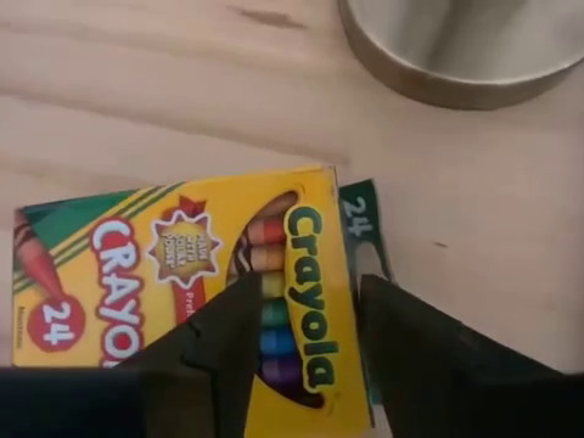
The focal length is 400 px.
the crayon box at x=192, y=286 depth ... 0.11 metres
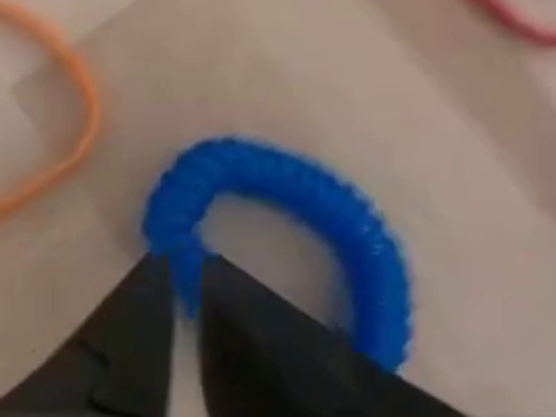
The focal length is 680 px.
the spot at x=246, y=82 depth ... 0.14 metres
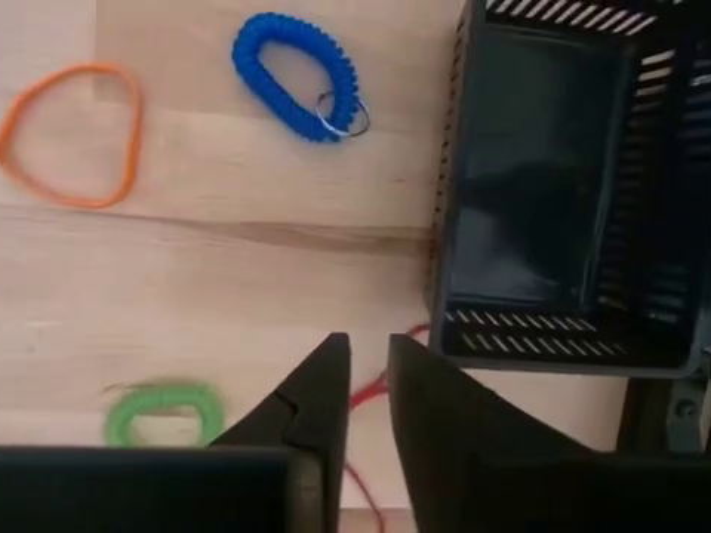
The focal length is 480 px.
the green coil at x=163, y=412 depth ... 0.22 metres
